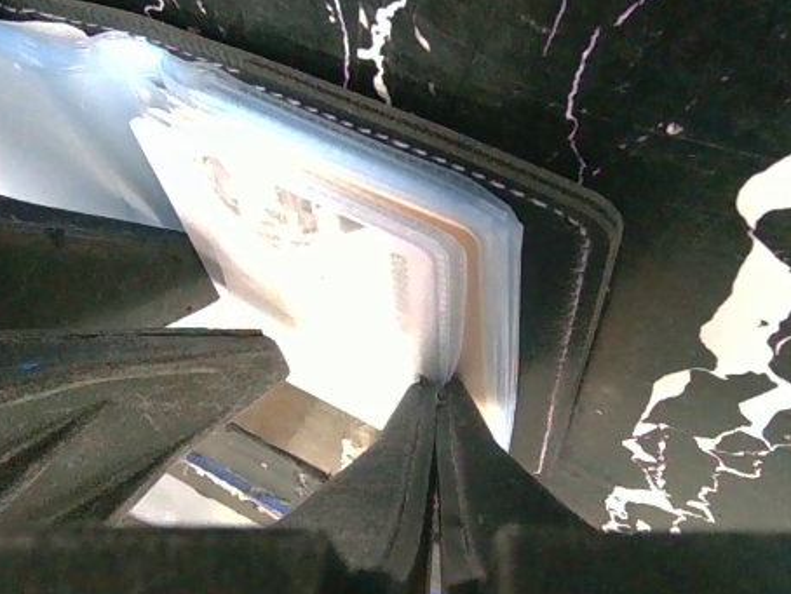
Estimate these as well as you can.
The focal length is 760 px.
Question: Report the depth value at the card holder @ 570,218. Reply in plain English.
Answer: It's 0.105 m away.

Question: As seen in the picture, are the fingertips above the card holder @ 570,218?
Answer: No.

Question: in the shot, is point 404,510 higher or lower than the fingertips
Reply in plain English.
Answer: Point 404,510 is lower in the shot.

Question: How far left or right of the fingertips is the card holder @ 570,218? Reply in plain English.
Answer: 0.019 m right, approximately.

